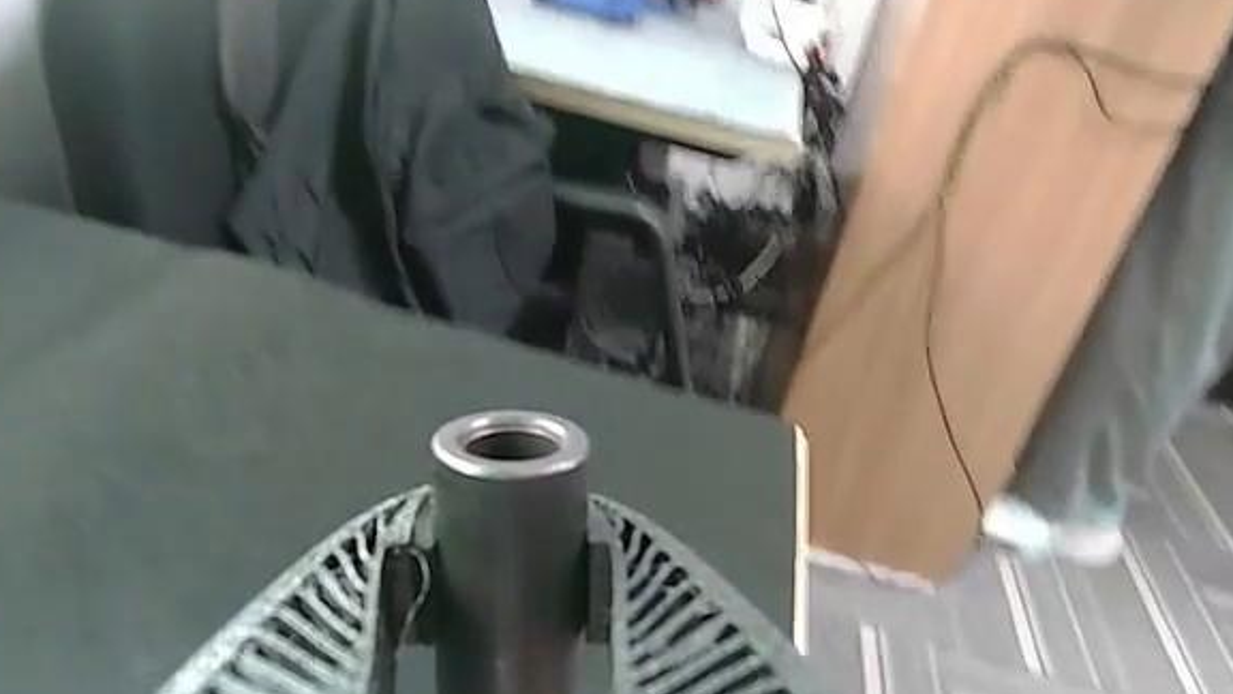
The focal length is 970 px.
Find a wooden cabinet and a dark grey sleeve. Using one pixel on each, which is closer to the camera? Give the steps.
Wooden cabinet: pixel (1002, 198), depth ≈ 106.4 cm
Dark grey sleeve: pixel (508, 562), depth ≈ 11.6 cm
Depths: 11.6 < 106.4
Answer: dark grey sleeve
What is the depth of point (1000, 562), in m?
1.441
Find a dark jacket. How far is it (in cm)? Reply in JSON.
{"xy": [392, 112], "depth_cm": 79.1}
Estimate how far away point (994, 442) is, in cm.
121.6
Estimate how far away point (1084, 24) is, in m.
0.960
